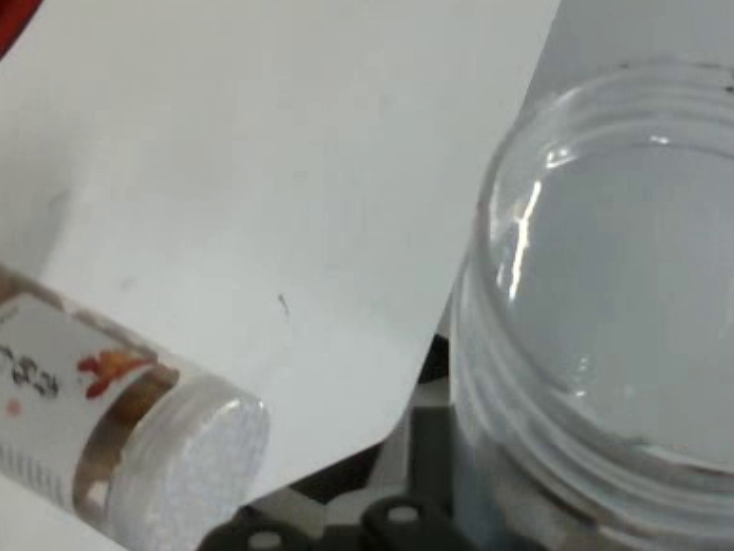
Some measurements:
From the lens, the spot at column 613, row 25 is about 97.9 centimeters away.
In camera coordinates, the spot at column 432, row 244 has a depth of 81.3 centimeters.
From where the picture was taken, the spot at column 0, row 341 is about 39.6 centimeters away.
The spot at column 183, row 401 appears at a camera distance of 37.8 centimeters.
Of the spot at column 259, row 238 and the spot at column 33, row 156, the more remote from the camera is the spot at column 259, row 238.
